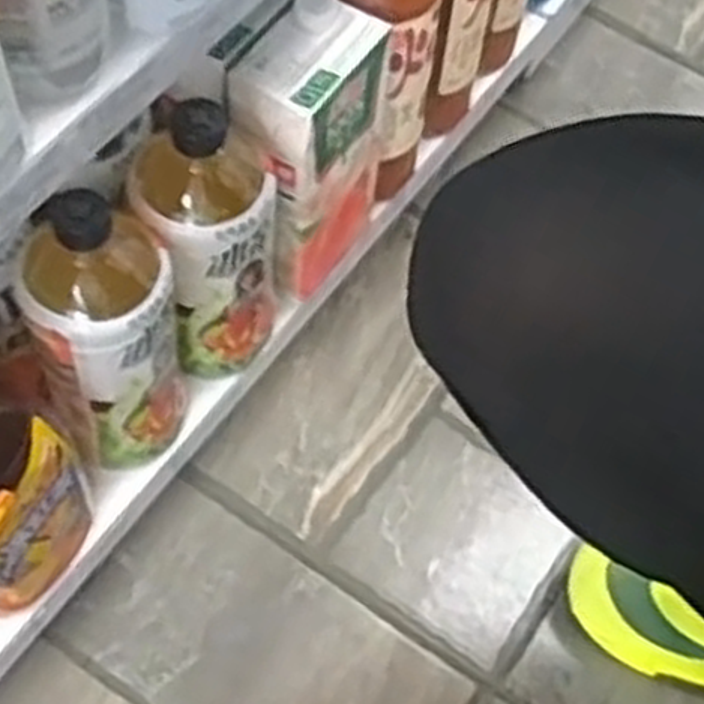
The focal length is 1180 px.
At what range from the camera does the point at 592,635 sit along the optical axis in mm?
809

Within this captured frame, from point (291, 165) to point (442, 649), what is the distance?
0.349m

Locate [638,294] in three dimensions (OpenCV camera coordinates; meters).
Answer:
(0.101, -0.020, 0.416)

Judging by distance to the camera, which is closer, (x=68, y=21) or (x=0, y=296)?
(x=68, y=21)

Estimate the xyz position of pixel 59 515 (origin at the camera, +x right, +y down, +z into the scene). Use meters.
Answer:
(-0.167, 0.093, 0.668)

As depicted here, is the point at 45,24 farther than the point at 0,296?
No

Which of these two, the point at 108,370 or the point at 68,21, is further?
the point at 108,370

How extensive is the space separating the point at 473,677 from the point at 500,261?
460 mm

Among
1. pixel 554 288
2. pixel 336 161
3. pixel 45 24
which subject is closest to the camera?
pixel 554 288

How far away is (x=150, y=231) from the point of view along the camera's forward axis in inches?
26.20

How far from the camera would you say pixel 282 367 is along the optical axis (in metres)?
0.921

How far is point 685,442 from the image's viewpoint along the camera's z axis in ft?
1.377

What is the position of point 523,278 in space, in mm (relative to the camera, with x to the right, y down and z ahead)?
(61, -26, 423)

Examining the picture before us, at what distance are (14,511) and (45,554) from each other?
70mm

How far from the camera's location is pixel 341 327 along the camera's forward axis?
36.77 inches

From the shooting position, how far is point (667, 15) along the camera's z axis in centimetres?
112.6

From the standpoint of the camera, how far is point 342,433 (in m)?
0.898

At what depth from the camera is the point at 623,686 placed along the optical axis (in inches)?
31.84

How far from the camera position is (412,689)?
799 mm

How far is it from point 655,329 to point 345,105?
0.364 metres

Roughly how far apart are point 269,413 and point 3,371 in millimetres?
242

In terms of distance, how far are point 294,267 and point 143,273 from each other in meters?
0.166

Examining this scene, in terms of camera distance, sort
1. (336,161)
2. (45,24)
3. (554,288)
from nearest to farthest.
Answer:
(554,288), (45,24), (336,161)
